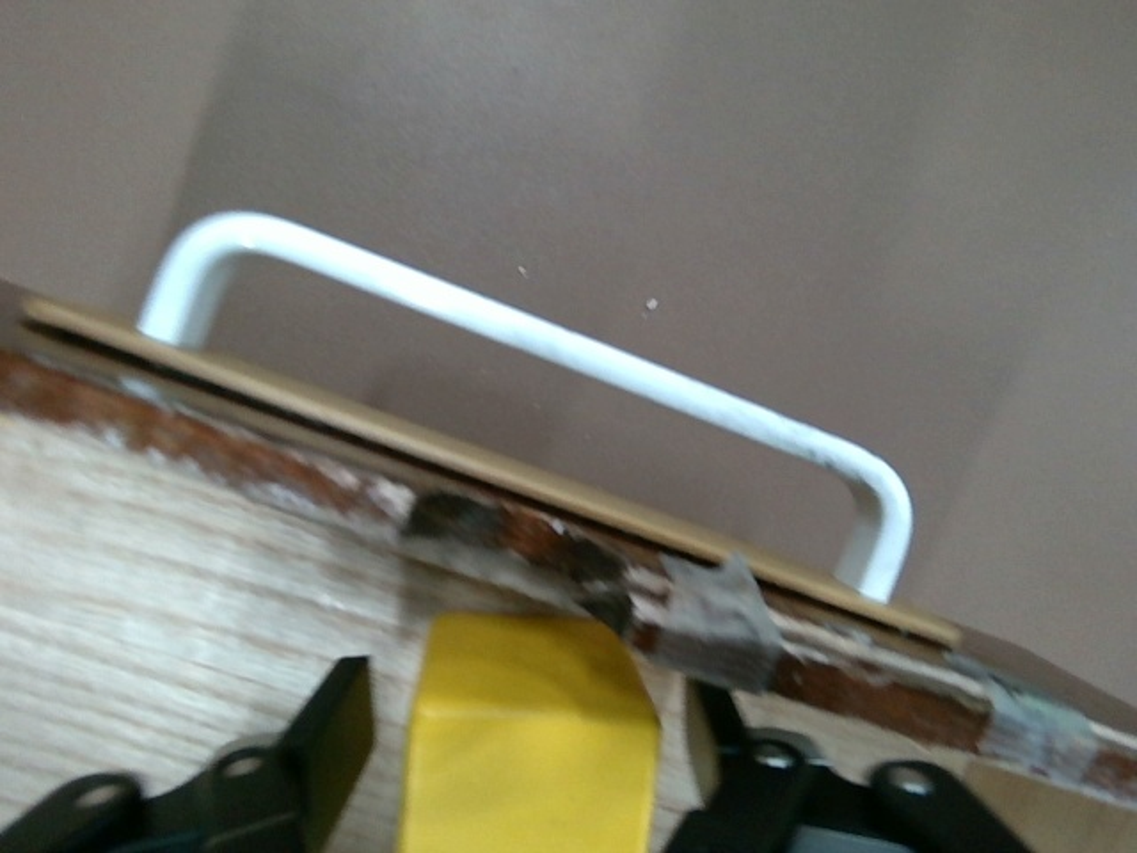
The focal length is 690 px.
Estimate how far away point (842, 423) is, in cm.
29.7
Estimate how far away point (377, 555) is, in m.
0.16
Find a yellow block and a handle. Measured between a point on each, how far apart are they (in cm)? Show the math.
Yellow block: at (535, 727), depth ~ 11.7 cm
Handle: at (196, 271), depth ~ 12.3 cm
Difference in the image plane ~ 10.1 cm
Depth difference = 12.3 - 11.7 = 0.6 cm
Distance = sqrt(difference in the image plane**2 + depth difference**2) = sqrt(10.1**2 + 0.6**2) = 10.1 cm
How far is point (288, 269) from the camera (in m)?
0.27
